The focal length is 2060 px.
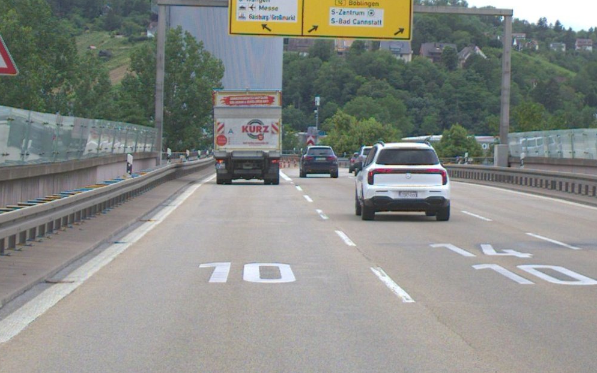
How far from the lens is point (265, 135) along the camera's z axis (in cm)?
7584

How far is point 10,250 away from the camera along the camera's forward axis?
2584 cm

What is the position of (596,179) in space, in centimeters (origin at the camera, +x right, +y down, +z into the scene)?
(890, -20, 6160)

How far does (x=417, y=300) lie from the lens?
2095cm

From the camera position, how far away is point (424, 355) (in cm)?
1553

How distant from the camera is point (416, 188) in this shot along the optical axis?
42.5 m

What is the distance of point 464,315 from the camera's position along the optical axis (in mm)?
19204

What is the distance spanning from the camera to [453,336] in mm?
17142

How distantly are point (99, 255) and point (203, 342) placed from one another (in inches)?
490

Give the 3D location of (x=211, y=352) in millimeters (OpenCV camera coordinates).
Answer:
(-655, 1254, 15562)

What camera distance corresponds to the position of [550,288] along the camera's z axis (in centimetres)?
2328

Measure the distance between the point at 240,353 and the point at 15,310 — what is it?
14.6 ft

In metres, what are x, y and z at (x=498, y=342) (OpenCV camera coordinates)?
(1.60, 1.25, 16.52)

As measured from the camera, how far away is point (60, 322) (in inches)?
704
